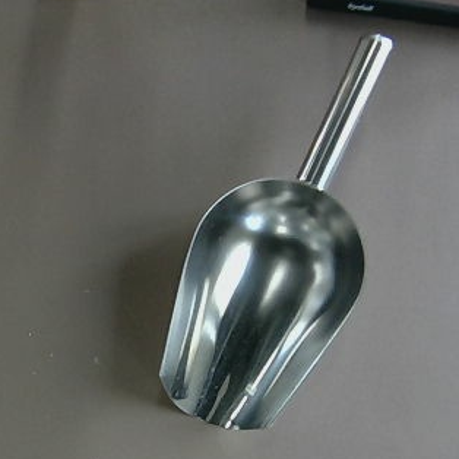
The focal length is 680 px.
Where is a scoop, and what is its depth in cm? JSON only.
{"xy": [275, 260], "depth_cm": 40.3}
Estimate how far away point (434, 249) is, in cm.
42.1
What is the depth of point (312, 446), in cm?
40.4
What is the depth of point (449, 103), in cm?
43.6
